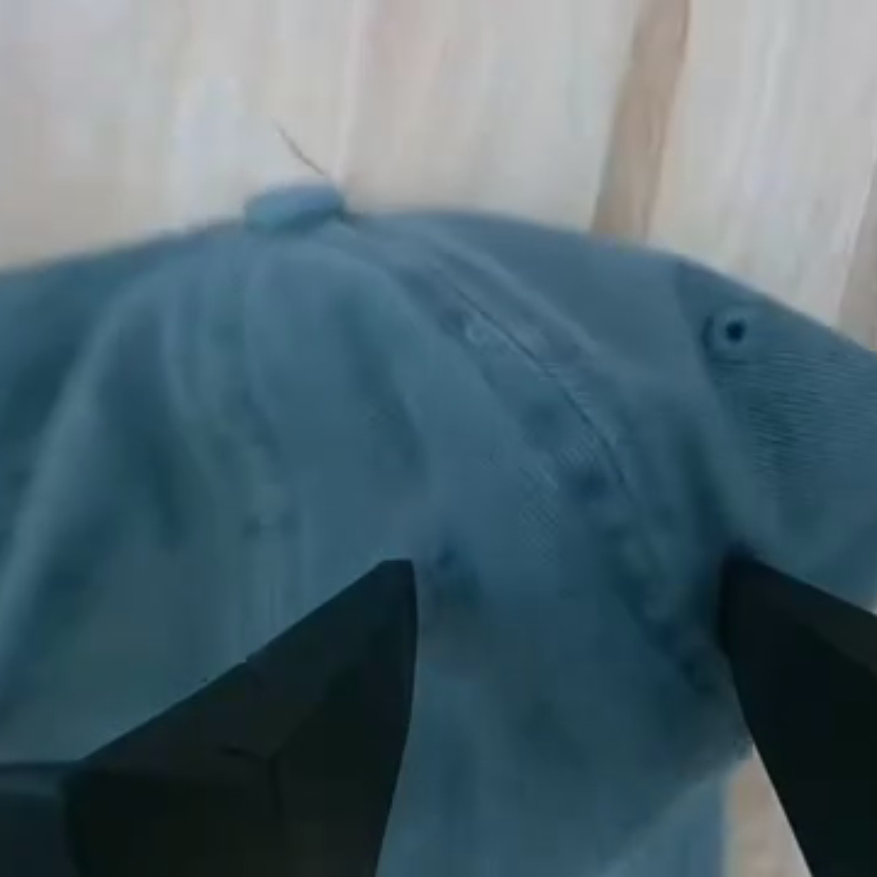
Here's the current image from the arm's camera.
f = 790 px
**how much do we translate the arm in the plane perpendicular to the gripper's axis to target the hat near <59, 466>
Round it. Write numbers in words.**
Left: nine centimetres, up: zero centimetres.

**find the forward offset of the hat near <59, 466> from the fingertips along the approach axis
Round it. Write numbers in words.**
Three centimetres.

